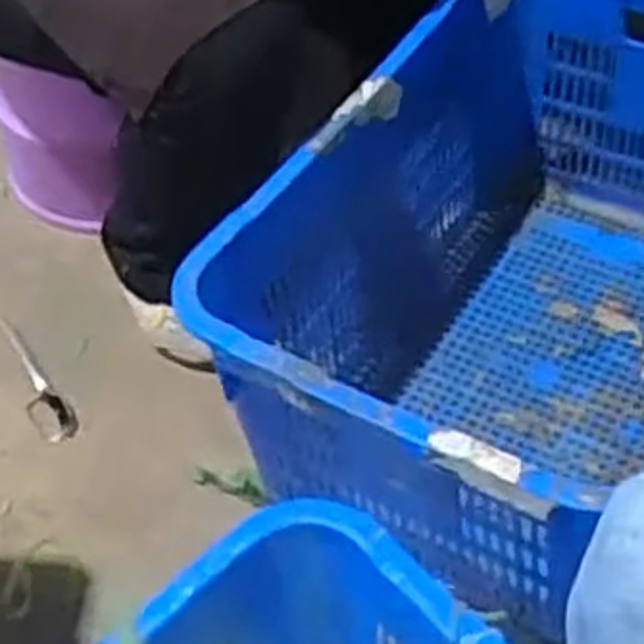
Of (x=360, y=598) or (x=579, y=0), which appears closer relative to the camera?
(x=360, y=598)

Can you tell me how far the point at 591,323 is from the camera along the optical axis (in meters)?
1.25

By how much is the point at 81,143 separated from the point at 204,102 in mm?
288

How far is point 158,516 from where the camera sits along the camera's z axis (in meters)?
1.17

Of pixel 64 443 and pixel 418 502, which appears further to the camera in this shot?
pixel 64 443

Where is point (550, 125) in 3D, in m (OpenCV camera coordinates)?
(0.257, -0.220, 1.332)

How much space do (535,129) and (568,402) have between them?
333 millimetres

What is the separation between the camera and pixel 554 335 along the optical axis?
48.99 inches

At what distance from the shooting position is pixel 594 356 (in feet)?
4.01

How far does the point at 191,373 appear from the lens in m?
1.25

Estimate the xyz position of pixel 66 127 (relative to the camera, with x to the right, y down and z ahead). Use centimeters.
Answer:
(-26.9, -20.5, 127.2)

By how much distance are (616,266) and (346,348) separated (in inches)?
12.38

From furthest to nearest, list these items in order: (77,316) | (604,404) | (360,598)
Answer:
1. (77,316)
2. (604,404)
3. (360,598)

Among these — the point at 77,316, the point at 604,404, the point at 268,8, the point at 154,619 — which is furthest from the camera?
the point at 77,316

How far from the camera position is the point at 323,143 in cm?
104.7

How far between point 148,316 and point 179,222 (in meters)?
0.13

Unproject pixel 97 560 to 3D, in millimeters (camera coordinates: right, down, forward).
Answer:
(-208, 220, 1153)

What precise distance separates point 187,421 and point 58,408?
137 mm

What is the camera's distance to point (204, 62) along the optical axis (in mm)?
997

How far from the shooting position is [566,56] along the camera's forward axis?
125.7 cm

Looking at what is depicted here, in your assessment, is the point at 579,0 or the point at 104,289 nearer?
the point at 579,0

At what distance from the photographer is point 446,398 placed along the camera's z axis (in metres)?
1.20

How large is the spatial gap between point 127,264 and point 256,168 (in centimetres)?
18.6
